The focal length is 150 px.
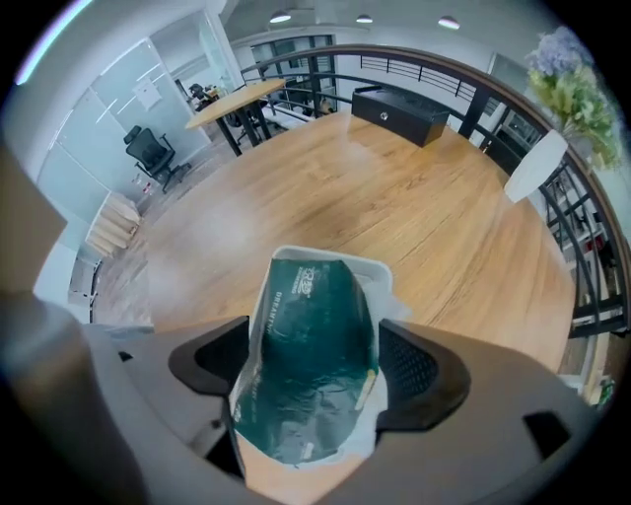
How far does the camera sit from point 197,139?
2018mm

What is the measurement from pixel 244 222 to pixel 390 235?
10.05 inches

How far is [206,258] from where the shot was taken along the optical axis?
0.25 meters

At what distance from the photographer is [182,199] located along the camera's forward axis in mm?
334

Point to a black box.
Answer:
(399,113)

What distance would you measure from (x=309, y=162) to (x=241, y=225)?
0.20 metres

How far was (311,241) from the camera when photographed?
229 mm

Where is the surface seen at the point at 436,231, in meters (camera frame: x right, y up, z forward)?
(0.203, 0.028, 0.203)

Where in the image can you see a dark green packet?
[311,366]

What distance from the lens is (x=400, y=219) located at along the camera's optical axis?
220mm

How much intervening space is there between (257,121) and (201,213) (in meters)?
2.45

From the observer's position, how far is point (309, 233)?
23.4cm

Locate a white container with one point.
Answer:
(330, 255)

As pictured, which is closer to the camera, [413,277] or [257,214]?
[413,277]

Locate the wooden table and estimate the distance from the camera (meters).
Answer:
(394, 208), 0.229 meters

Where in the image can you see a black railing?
(592, 248)

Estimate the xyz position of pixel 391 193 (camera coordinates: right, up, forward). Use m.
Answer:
(0.141, 0.098, 0.240)

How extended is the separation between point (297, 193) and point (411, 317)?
271mm

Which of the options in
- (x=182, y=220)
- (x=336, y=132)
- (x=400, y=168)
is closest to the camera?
(x=400, y=168)

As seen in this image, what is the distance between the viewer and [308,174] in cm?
28.6

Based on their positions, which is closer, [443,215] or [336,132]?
[443,215]

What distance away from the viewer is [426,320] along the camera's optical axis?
0.16 metres
